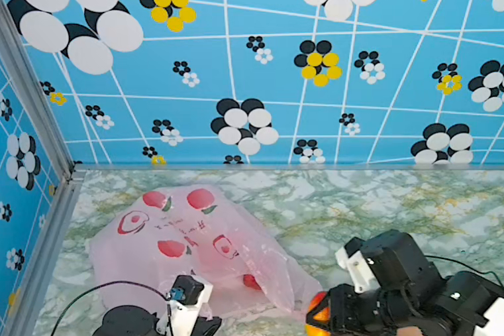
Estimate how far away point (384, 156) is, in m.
1.25
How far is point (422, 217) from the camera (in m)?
1.13
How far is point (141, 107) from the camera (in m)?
1.15
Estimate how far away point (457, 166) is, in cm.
126.9
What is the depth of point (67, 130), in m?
1.19
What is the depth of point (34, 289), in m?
1.04
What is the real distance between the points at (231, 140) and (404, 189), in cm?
44.5
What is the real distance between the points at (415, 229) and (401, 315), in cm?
51.7
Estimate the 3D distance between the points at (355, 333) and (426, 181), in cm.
63.3
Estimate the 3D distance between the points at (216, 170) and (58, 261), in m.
0.42
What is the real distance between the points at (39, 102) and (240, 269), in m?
0.60
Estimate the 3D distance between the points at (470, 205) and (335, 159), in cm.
34.7
